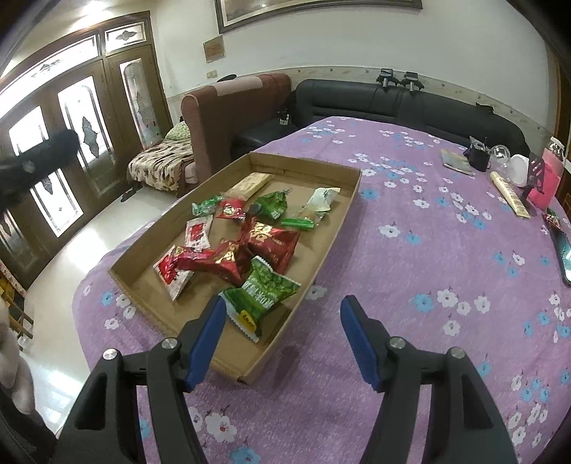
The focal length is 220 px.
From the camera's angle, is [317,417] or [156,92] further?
[156,92]

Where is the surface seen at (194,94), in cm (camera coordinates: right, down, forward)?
(-52.0, -85.0, 98.0)

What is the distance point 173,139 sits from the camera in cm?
218.3

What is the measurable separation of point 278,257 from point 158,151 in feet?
7.952

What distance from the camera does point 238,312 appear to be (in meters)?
0.175

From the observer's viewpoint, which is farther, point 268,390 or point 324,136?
point 324,136

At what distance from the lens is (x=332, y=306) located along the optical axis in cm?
18.9

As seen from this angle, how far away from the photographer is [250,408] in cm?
12.7

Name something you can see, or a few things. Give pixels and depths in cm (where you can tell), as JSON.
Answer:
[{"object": "purple flowered worktop", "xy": [428, 250], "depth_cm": 22.0}, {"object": "shallow brown cardboard tray", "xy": [321, 250]}]

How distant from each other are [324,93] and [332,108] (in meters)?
0.132

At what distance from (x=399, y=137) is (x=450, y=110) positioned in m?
1.005

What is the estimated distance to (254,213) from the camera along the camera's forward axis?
0.238 metres

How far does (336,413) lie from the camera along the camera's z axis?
119 millimetres

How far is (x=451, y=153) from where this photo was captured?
0.414 meters

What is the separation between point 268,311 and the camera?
0.549ft

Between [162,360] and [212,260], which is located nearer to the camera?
[162,360]

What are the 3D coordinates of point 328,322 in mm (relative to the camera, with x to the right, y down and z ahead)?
(39, 70, 178)

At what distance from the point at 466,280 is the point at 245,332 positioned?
0.788 ft
